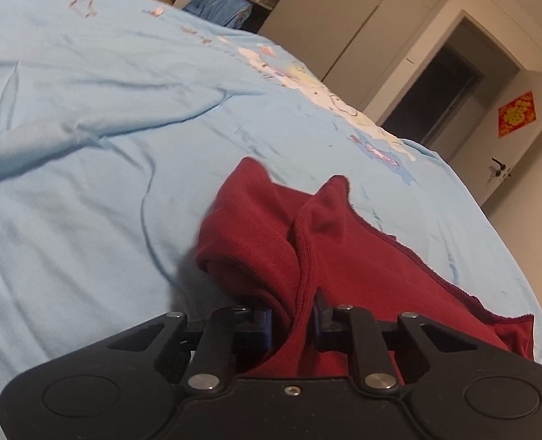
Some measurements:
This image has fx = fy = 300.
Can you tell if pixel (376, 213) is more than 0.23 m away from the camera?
Yep

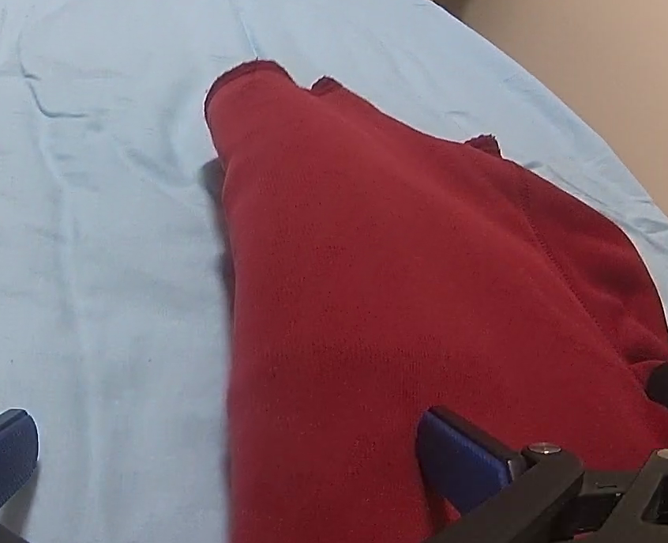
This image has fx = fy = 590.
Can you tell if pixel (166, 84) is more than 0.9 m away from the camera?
Nope

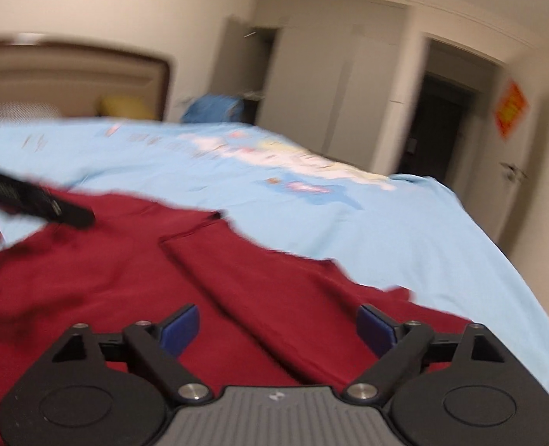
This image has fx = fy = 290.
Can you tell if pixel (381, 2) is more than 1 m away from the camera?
Yep

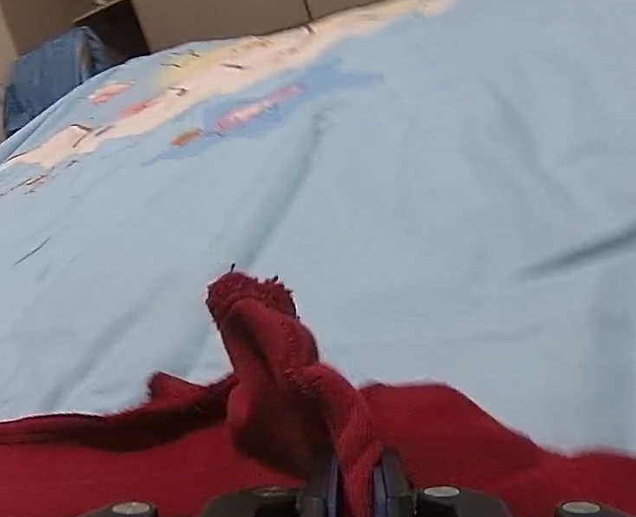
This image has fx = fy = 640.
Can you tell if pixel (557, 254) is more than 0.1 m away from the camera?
Yep

